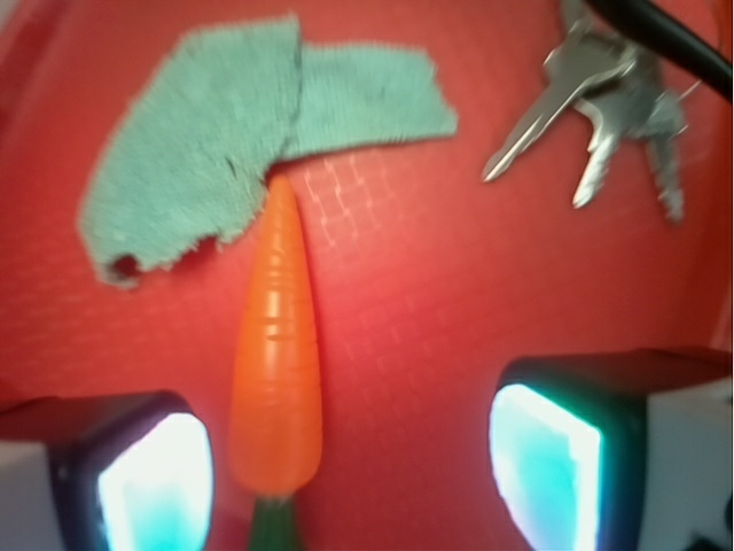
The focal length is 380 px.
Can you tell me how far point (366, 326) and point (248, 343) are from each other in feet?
0.13

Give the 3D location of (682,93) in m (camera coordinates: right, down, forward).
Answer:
(0.122, -0.068, 0.123)

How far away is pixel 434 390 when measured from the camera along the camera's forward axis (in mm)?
129

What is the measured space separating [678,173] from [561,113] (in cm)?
4.8

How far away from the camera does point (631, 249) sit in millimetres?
125

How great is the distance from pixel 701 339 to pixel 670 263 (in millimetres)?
29

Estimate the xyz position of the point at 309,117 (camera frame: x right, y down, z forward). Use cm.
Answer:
(-1.3, -5.4, 12.3)

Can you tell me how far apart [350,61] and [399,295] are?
0.08m

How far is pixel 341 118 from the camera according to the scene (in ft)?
0.41

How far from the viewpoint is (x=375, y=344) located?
0.426 feet

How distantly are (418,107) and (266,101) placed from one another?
49mm

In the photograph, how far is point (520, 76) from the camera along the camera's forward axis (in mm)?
127

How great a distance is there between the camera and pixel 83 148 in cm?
13.6

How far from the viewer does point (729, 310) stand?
11.5 cm

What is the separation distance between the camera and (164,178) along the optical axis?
0.12m

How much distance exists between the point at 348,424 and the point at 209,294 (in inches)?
2.61

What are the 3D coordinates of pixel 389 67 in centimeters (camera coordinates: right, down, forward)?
(1.3, -7.0, 12.1)

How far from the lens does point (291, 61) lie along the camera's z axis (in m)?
0.12
